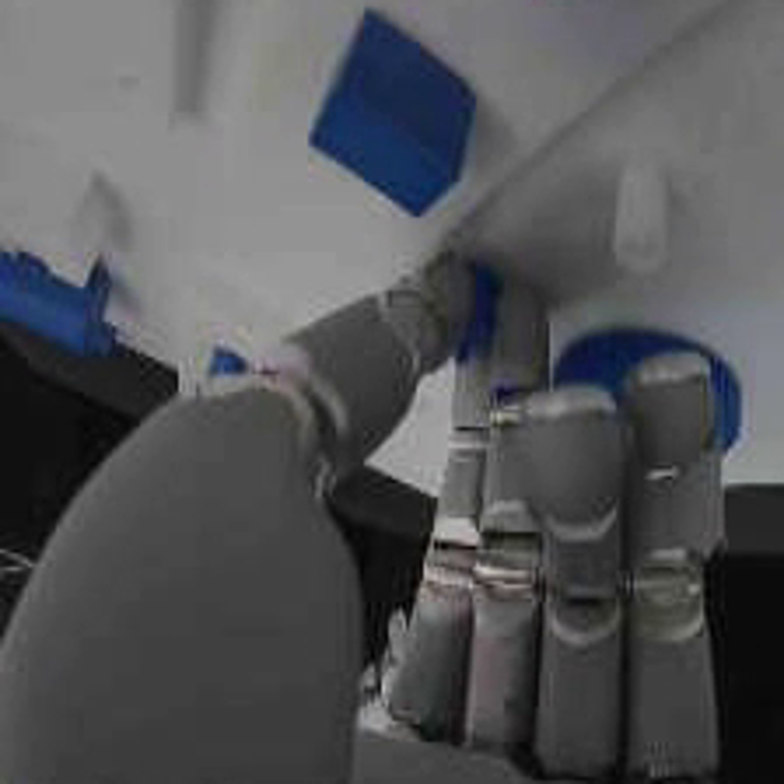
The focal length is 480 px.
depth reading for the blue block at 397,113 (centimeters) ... 6
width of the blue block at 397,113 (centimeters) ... 2
